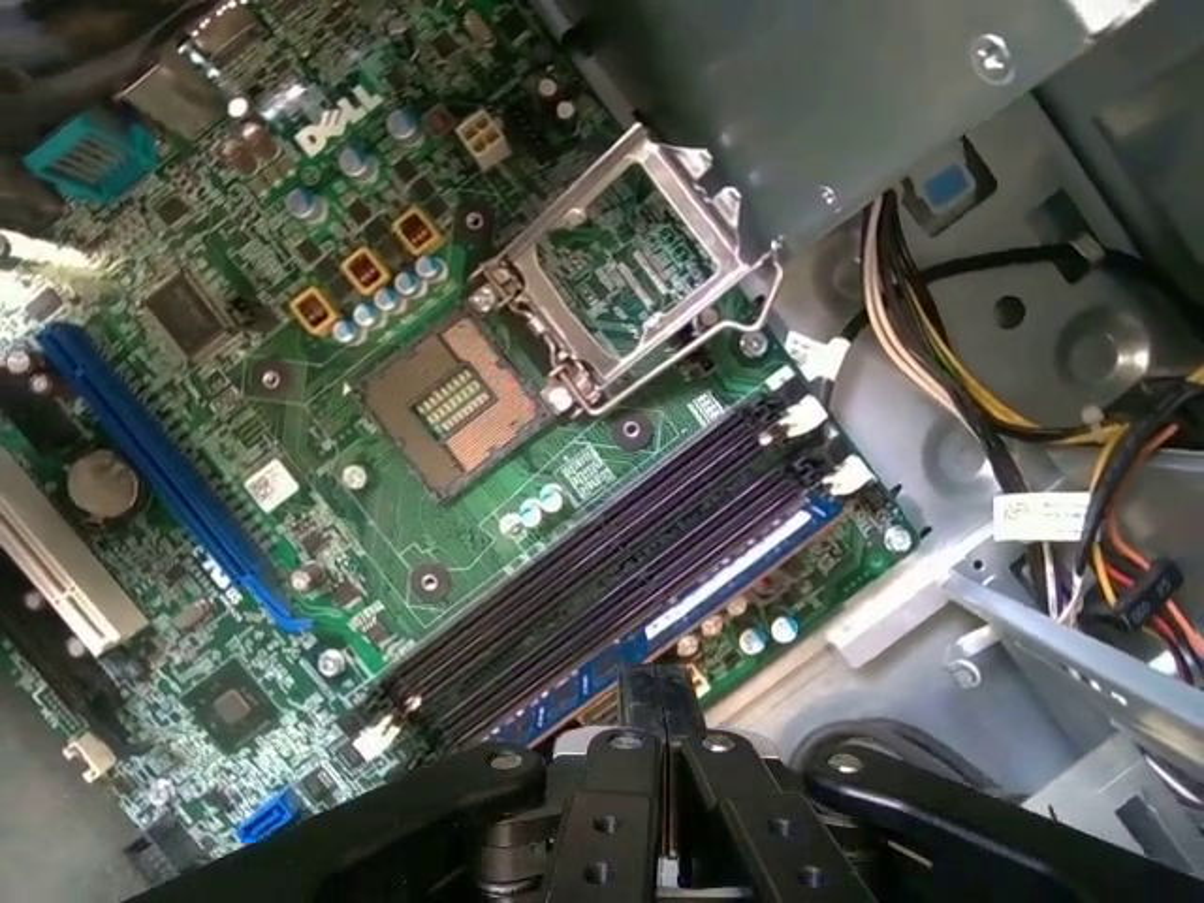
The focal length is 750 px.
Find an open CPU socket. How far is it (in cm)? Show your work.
Position in the image: (450, 405)
Endpoints: (411, 349), (496, 459)
Size in the image = √((496 - 411)² + (459 - 349)²) = 139 px
Actual size ≈ 4.0 cm
Depth = focal length × actual size / size in the image = 750 × 4.0 / 139 = 21.6 cm
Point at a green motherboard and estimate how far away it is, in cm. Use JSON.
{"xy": [283, 245], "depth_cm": 21.4}
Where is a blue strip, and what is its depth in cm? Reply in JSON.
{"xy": [725, 587], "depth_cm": 19.0}
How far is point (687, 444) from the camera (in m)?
0.21
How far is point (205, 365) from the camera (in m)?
0.22
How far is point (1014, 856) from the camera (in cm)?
8.2
